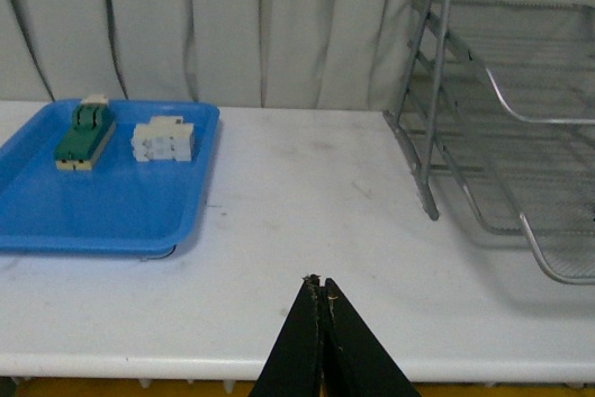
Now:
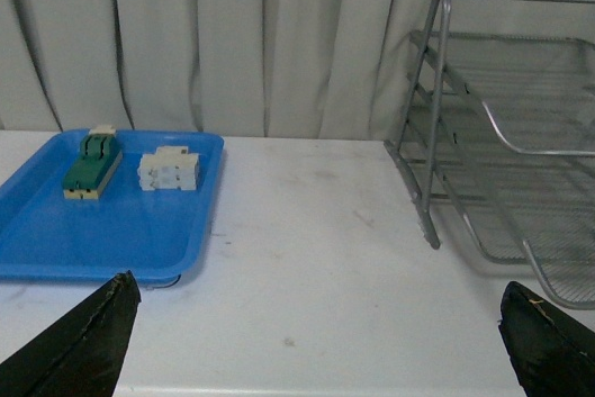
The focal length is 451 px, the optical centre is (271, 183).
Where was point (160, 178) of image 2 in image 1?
[154, 148]
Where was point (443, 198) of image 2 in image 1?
[443, 169]
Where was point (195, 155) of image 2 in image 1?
[190, 126]
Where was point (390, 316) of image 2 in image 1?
[387, 287]
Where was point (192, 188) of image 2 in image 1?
[188, 159]
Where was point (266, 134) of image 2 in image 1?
[262, 104]
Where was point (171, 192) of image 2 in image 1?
[166, 163]
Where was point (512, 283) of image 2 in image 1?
on the gripper
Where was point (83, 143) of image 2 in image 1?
[75, 113]
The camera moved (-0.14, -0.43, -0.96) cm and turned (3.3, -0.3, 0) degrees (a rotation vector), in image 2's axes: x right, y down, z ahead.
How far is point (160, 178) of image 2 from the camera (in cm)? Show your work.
Match in image 1: (154, 148)
Lens distortion: small
Without the rotation = (154, 148) rotated by (-3.3, 0.3, 0) degrees = (157, 174)
Parallax in y = 174 − 178 = -4 px, too small to triangulate
Estimated depth ≈ 59.0 cm
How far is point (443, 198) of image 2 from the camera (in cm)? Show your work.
Match in image 1: (443, 169)
Lens distortion: small
Without the rotation = (443, 169) rotated by (-3.3, 0.3, 0) degrees = (446, 195)
Parallax in x = 446 − 443 = 3 px, too small to triangulate
Estimated depth ≈ 60.5 cm
